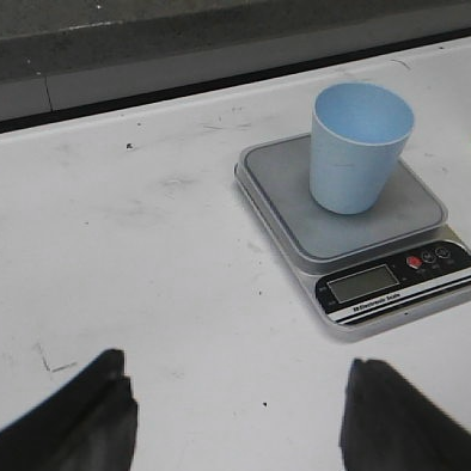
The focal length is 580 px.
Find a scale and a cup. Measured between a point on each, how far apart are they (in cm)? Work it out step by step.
Scale: pixel (377, 269), depth: about 46.4 cm
Cup: pixel (361, 120), depth: about 46.6 cm
Offset in the image plane: about 11.9 cm
Depth offset = 46.6 - 46.4 = 0.2 cm
Distance = sqrt(offset in the image plane^2 + depth offset^2) = sqrt(11.9^2 + 0.2^2) = 11.9 cm
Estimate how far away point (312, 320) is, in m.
0.455
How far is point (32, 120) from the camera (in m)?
0.591
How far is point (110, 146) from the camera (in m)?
0.575
